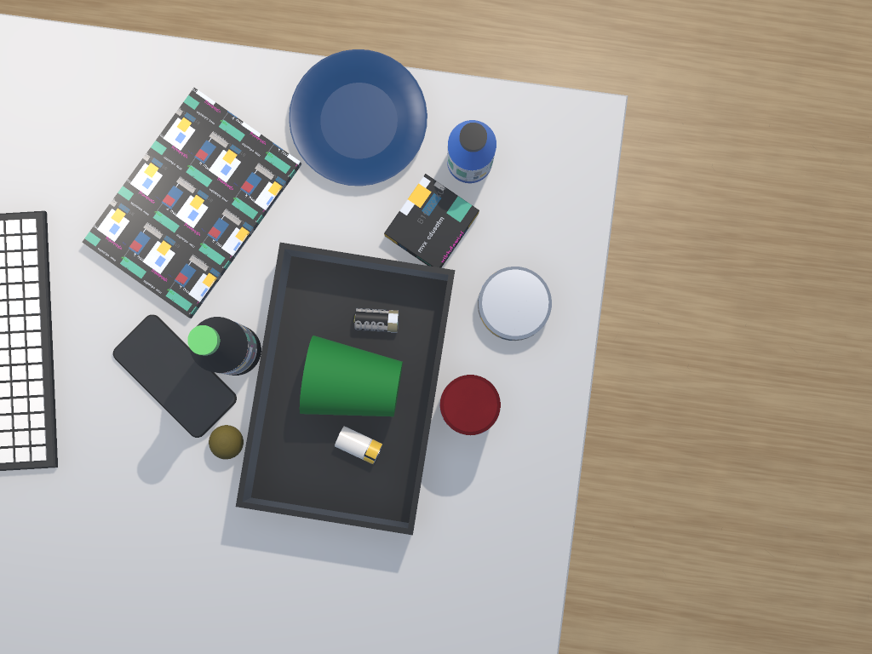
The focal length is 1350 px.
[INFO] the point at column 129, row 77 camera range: 1.61 meters
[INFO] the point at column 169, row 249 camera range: 1.58 meters
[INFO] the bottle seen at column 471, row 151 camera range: 1.47 meters
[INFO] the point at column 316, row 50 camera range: 2.23 meters
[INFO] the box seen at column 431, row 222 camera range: 1.57 meters
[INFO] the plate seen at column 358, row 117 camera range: 1.60 meters
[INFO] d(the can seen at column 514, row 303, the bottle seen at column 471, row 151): 0.20 meters
